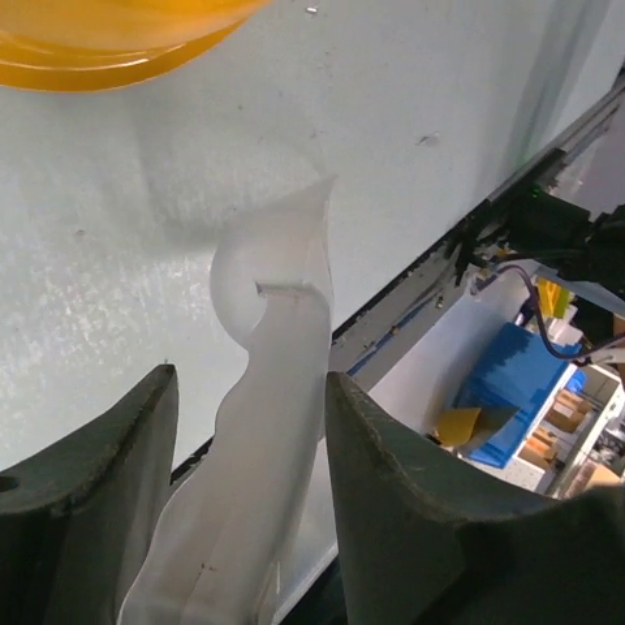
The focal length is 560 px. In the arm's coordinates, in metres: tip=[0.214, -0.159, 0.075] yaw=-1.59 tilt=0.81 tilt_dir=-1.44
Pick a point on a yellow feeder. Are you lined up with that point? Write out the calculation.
Yellow feeder: at (30, 44)
Where the gripper would land if it went straight down: (90, 260)
Offset right in the image ~ -0.005 m
Offset up in the image ~ 0.071 m
Image right, in the arm's axes = (cos(yaw), sin(yaw)) = (cos(-1.59), sin(-1.59)) = (-0.019, -1.000)
Image up, in the arm's axes = (-sin(yaw), cos(yaw)) = (1.000, -0.019)
Move = offset right * image right + offset up * image up = -0.005 * (-0.019, -1.000) + 0.071 * (1.000, -0.019) = (0.071, 0.004) m
New position = tip + move = (0.214, -0.159) + (0.071, 0.004) = (0.285, -0.155) m
Length of the move = sqrt(0.071**2 + 0.004**2) = 0.071 m
Lined up (within 0.02 m)? 0.071 >= 0.02, so no
